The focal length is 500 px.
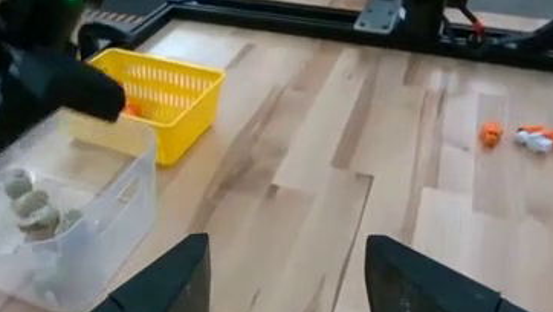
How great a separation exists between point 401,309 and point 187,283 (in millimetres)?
38

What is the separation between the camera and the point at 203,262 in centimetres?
9.2

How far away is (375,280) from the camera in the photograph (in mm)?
100

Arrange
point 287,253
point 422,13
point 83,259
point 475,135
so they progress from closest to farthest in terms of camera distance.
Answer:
point 83,259 → point 287,253 → point 475,135 → point 422,13

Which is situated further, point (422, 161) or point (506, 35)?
point (506, 35)

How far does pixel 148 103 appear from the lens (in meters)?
0.555

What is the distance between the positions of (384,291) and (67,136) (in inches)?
18.92

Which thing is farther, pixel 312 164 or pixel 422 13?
pixel 422 13

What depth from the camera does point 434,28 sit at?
0.668m

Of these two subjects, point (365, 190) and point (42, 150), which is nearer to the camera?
point (365, 190)

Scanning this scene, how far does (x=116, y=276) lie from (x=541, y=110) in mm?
482

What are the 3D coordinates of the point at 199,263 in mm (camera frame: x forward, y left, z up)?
(88, 14, -19)

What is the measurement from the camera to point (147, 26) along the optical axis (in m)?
0.704

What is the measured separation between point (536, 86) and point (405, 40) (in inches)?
6.72

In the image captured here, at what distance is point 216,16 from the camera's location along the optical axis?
29.49 inches

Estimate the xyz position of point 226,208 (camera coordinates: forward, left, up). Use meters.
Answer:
(0.431, 0.044, -0.046)

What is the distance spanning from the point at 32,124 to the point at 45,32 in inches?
2.65

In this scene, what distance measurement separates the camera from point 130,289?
75mm

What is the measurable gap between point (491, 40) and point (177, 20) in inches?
17.44

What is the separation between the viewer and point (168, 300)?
0.235ft

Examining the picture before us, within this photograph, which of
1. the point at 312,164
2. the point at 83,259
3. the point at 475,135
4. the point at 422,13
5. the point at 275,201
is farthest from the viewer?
the point at 422,13

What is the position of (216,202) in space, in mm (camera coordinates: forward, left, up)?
(436, 54, -41)

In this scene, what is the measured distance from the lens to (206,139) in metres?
0.511
